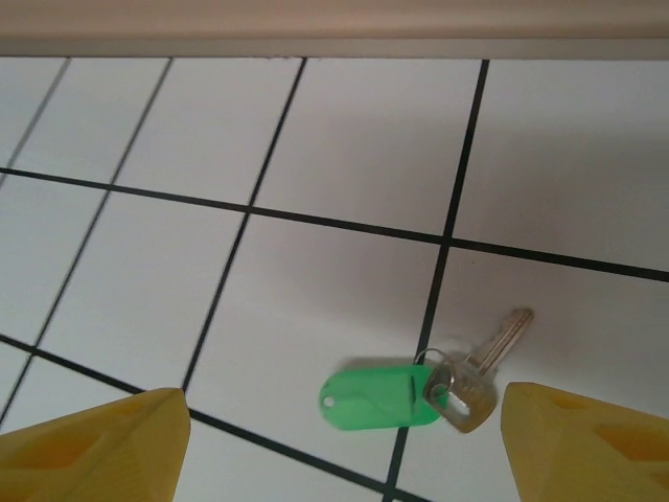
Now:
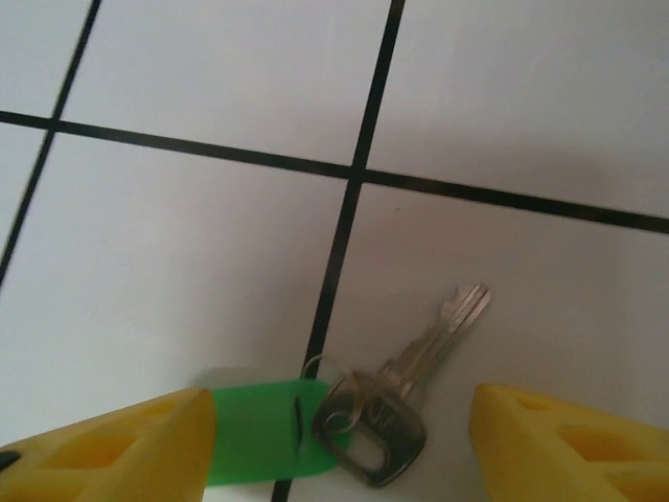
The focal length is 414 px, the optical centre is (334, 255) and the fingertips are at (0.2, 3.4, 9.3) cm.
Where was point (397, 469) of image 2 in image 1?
[477, 422]
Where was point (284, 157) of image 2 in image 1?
[393, 229]
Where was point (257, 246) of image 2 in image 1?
[380, 284]
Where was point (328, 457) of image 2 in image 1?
[433, 413]
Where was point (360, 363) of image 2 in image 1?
[452, 355]
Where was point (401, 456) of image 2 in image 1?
[480, 413]
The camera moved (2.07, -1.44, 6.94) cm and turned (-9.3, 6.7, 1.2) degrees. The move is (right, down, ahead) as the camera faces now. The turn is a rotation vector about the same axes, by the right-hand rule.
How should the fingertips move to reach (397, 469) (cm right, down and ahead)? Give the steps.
Match in image 1: (477, 422)
Lens distortion: small
With the camera's turn undone = (477, 422) rotated by (9.3, -6.7, -1.2) degrees = (422, 342)
Parallax in y = 342 - 469 = -127 px
Pixels from centre = 342 - 255 = 87 px
Depth = (focal length · move down - pixels from centre · move ahead) / parallax = (414 · (-1.44) - 87 · 6.94) / (-127) = (-596.16 - 603.78) / (-127) = -1199.94 / (-127) = 9.4 cm
Right of the camera = (x - centre x) · depth / focal length = (397 - 334) · 9.4 / 414 = 1.4 cm
Down from the camera = (y - centre y) · depth / focal length = (469 - 255) · 9.4 / 414 = 4.9 cm
From the fingertips = (right, down, depth) - fingertips = (1.4, 4.9, 9.4) - (0.2, 3.4, 9.3) = (1.2, 1.5, 0.1) cm
Is that point where the fingertips would close? maybe
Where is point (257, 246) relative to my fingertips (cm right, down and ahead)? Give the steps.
Match in image 1: (380, 284)
Lens distortion: small
With the camera's turn undone = (380, 284) rotated by (9.3, -6.7, -1.2) degrees = (331, 216)
Parallax in x = 331 - 257 = 74 px
Pixels from centre = 331 - 334 = -3 px
Depth = (focal length · move right - pixels from centre · move ahead) / parallax = (414 · 2.07 - (-3) · 6.94) / 74 = (856.98 - (-20.82)) / 74 = 877.8 / 74 = 11.9 cm
Right of the camera = (x - centre x) · depth / focal length = (257 - 334) · 11.9 / 414 = -2.2 cm
Down from the camera = (y - centre y) · depth / focal length = (246 - 255) · 11.9 / 414 = -0.3 cm
From the fingertips = (right, down, depth) - fingertips = (-2.2, -0.3, 11.9) - (0.2, 3.4, 9.3) = (-2.4, -3.7, 2.6) cm
Is that point where the fingertips would close? no
